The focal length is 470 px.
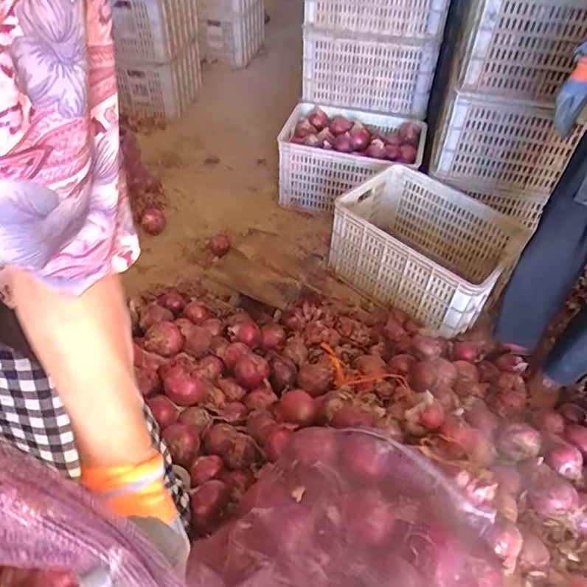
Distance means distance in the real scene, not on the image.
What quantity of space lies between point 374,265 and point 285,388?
0.522 meters

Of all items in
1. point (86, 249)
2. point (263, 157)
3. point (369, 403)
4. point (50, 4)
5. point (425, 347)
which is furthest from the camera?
point (263, 157)

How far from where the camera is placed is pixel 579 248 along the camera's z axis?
1187 millimetres

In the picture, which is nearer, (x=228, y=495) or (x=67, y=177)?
(x=67, y=177)

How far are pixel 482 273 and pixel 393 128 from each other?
66.6 cm

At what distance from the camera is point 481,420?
1.082m

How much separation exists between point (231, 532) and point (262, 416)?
405mm

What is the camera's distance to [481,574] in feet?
2.363

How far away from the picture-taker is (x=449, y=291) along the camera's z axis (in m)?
1.330

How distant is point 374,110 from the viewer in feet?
6.250

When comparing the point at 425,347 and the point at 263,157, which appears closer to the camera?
the point at 425,347

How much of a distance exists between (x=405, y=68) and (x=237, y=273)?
39.51 inches

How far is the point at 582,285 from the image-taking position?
62.88 inches

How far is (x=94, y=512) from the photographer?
0.338m

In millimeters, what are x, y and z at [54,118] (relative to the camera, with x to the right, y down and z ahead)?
(-89, -66, 176)

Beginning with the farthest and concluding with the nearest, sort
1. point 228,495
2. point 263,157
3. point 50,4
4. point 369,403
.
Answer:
point 263,157, point 369,403, point 228,495, point 50,4

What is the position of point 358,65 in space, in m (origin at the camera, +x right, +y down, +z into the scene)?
(0.240, -0.849, 1.750)

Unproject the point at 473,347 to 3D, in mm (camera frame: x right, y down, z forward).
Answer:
(551, 166, 1437)

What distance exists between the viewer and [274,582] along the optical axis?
0.642 metres

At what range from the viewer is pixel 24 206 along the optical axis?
18.9 cm

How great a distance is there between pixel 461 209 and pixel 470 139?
21.8 cm

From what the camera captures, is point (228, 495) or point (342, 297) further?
point (342, 297)

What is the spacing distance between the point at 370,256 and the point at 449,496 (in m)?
0.826
